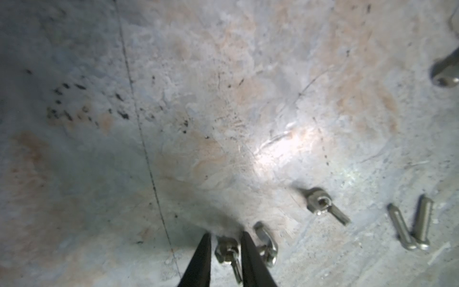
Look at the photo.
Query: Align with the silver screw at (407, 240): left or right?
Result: Right, judging by the image.
